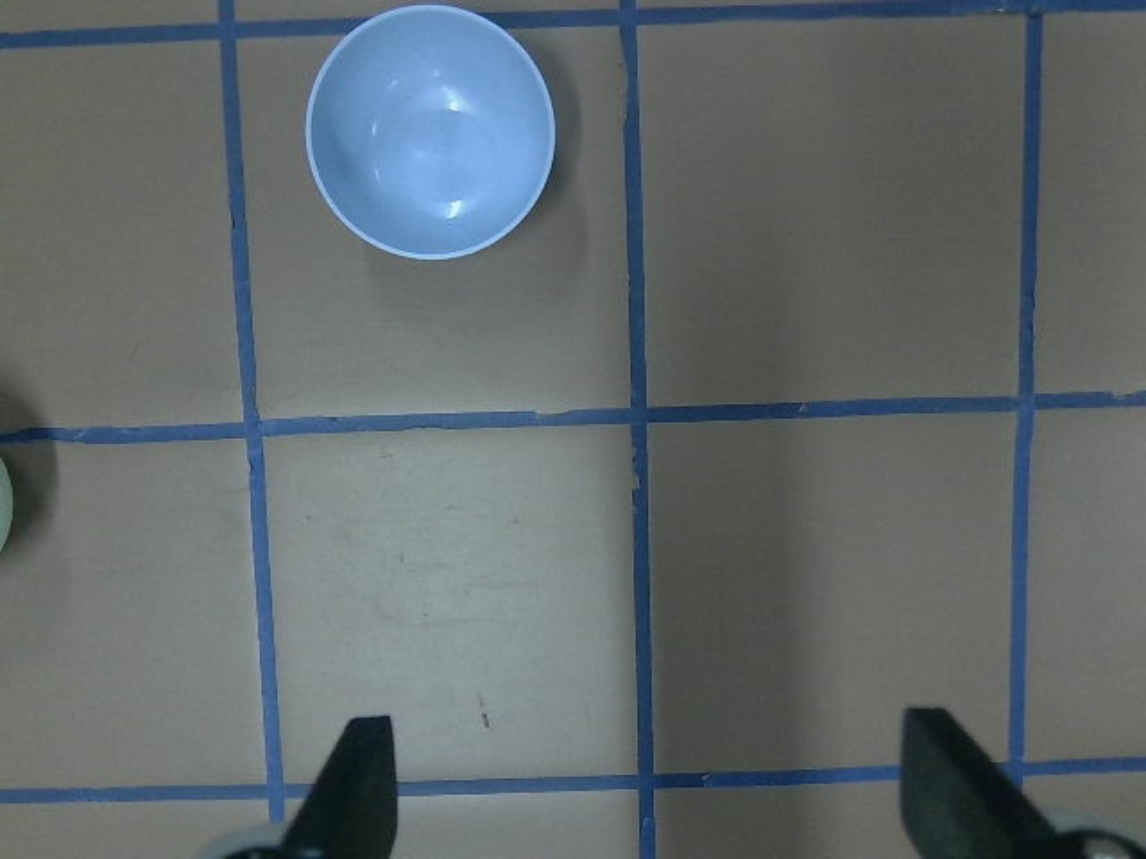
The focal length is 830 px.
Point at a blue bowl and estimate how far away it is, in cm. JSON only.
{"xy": [432, 131], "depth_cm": 49.8}
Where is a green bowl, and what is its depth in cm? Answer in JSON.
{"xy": [6, 503], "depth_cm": 50.6}
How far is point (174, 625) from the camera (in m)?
0.54
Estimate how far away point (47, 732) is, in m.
0.54
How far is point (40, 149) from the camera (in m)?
0.51
